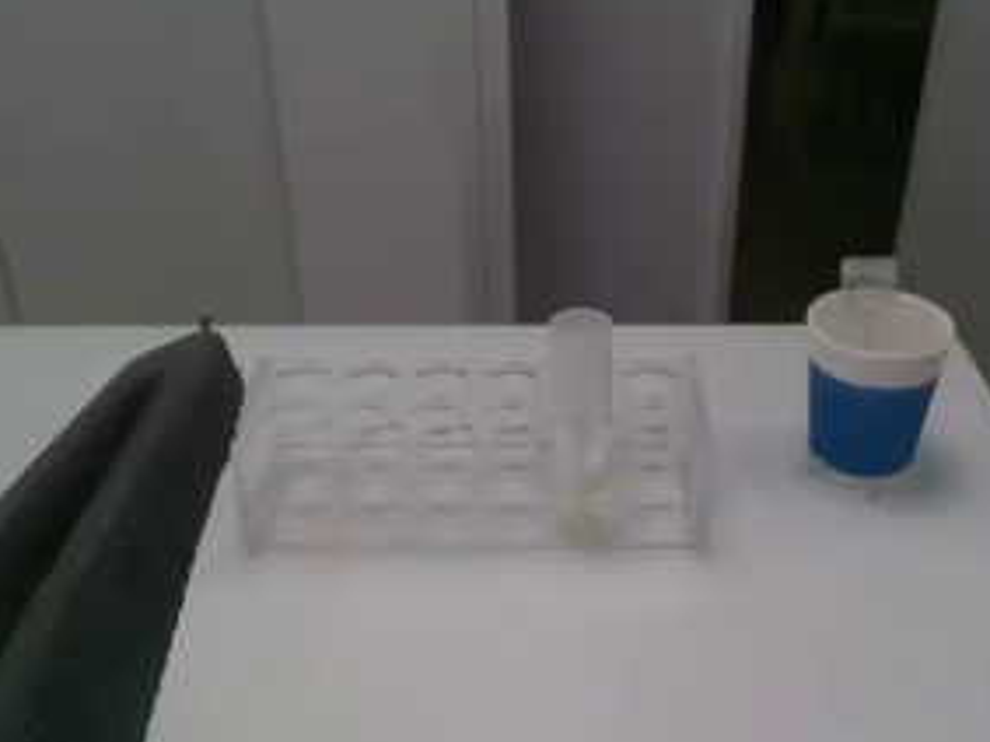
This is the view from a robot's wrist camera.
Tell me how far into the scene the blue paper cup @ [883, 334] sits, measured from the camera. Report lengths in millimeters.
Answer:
621 mm
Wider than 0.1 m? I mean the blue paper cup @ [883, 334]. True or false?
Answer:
False
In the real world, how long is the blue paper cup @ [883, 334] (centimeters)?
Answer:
10.1 cm
